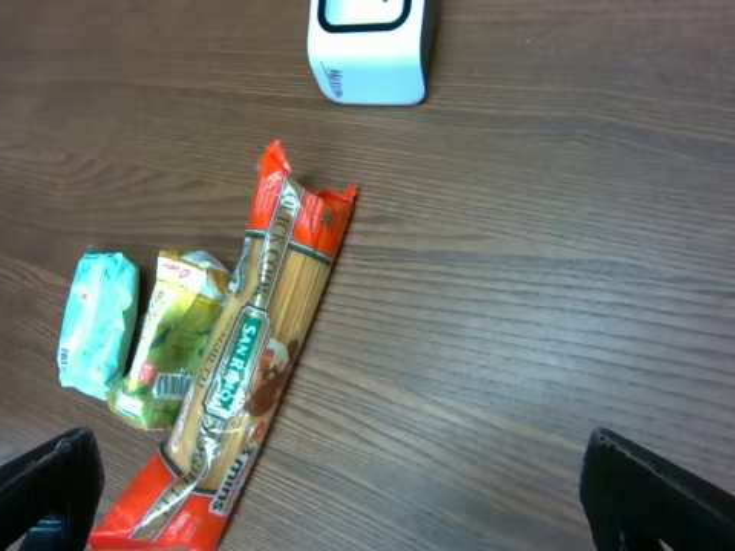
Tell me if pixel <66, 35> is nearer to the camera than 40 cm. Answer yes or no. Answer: no
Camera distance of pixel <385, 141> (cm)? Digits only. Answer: 40.7
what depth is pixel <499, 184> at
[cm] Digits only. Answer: 37.1
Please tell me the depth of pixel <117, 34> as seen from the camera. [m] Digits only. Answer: 0.535
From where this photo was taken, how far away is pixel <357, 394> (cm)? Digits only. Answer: 36.2
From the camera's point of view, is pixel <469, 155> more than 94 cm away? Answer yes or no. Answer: no
